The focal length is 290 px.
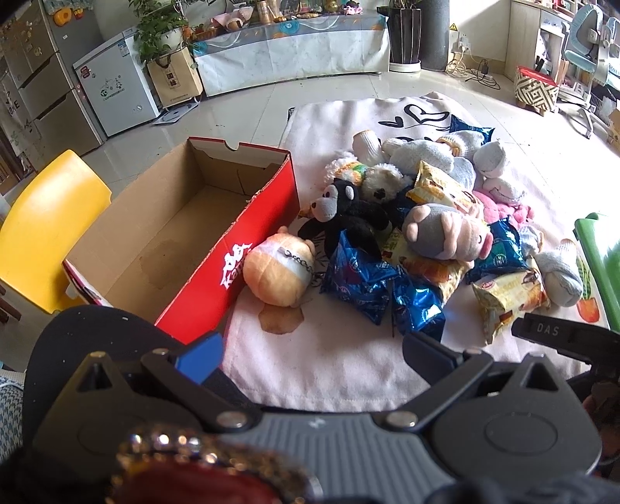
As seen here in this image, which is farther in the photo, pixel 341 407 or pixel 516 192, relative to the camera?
pixel 516 192

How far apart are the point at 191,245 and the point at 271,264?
18.9 cm

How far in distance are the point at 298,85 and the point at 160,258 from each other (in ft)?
4.94

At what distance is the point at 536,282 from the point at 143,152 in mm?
1782

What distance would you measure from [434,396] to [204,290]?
11.26 inches

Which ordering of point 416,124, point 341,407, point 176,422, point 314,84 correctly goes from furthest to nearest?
point 314,84
point 416,124
point 341,407
point 176,422

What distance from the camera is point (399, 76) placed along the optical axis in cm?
146.6

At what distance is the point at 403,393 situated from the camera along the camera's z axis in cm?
29.6

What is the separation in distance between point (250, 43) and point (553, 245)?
178.2 centimetres

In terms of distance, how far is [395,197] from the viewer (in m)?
0.39

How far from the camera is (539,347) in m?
0.28

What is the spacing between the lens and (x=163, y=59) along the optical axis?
1203 millimetres

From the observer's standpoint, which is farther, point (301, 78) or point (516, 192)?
point (301, 78)

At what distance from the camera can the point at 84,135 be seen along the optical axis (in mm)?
1428

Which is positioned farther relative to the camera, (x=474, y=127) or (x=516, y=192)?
(x=474, y=127)

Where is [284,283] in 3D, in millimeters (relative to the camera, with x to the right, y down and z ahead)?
(-37, 19, 338)

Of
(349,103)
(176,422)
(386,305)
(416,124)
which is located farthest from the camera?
(349,103)

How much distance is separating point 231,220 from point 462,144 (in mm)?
399

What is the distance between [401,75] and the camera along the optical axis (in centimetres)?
147.7

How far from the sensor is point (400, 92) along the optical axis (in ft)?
4.32

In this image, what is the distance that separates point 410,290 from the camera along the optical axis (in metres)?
0.30

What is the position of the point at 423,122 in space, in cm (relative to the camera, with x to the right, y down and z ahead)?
(22.8, -30.6, 52.9)

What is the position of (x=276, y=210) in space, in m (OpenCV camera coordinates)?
(-0.056, -0.078, 0.390)
